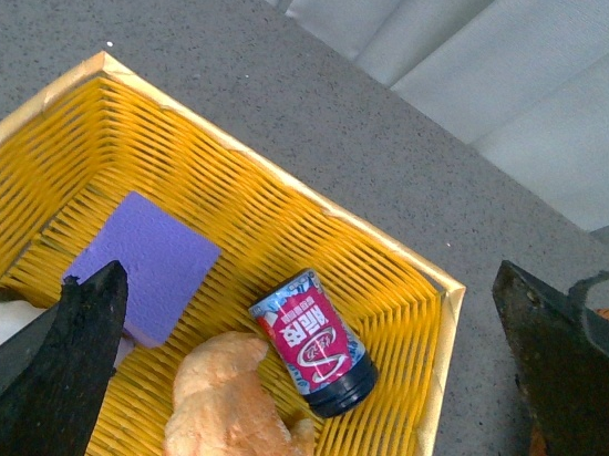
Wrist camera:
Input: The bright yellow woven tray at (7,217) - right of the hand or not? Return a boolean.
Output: False
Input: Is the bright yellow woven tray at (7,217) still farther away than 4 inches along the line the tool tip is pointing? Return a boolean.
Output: True
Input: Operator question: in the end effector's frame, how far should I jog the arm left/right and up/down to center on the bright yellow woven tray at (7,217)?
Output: Left by 6.1 inches / down by 2.6 inches
